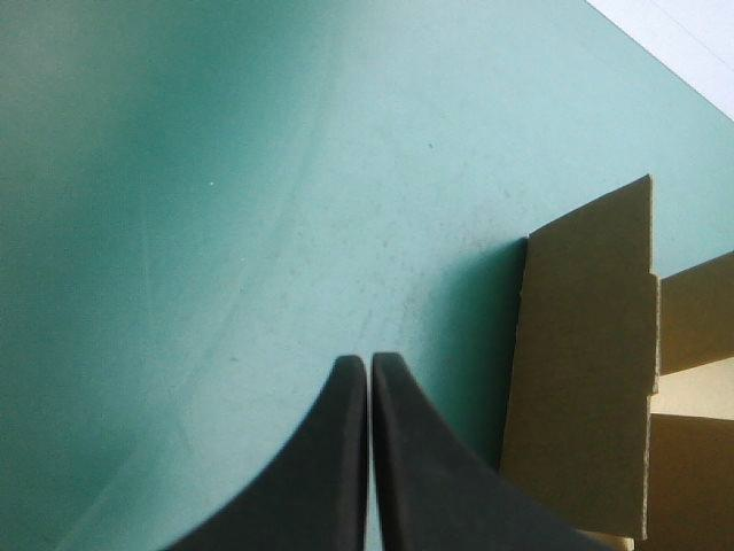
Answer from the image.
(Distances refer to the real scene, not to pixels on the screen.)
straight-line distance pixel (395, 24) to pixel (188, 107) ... 16.8 centimetres
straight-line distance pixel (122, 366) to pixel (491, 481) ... 22.5 centimetres
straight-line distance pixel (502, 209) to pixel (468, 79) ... 10.1 centimetres
